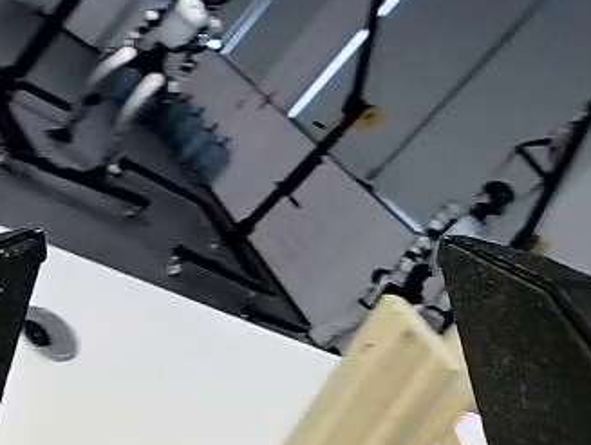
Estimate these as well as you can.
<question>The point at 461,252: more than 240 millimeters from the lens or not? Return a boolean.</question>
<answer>false</answer>
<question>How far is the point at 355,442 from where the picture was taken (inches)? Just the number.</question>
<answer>9.2</answer>
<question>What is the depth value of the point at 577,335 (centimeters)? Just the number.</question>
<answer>6.6</answer>
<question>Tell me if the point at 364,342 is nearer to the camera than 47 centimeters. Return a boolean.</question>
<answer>true</answer>
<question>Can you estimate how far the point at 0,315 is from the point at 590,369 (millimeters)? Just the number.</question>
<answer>80</answer>
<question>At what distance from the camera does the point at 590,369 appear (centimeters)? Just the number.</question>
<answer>6.3</answer>
